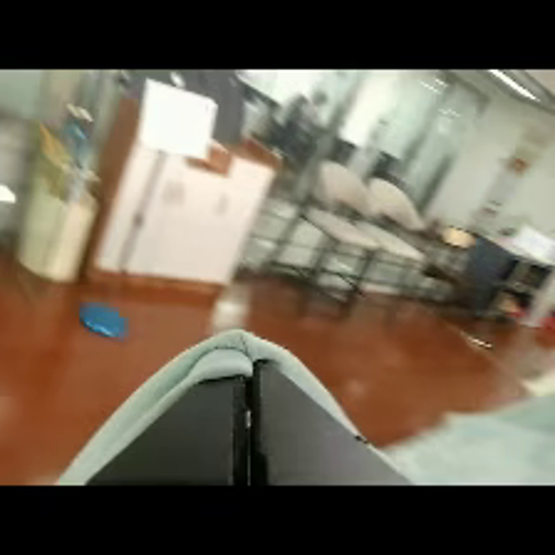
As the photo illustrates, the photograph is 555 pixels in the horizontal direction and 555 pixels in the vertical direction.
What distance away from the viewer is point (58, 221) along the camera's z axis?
2.161 m

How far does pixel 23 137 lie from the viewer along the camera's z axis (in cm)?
217.5

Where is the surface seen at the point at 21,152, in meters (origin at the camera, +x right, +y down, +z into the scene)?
(-0.877, -0.498, 2.196)

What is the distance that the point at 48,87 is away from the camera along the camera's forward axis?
2125 mm

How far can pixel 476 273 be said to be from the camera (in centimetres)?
406.0

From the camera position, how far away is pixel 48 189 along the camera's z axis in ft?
7.072

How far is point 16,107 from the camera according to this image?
212.7 cm

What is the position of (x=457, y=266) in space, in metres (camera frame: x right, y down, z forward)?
(1.343, -0.141, 4.029)

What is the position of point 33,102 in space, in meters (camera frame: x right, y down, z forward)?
(-0.808, -0.662, 2.134)

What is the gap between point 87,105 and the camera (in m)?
2.197

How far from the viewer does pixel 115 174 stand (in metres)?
2.271

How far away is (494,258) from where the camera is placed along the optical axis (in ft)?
13.134
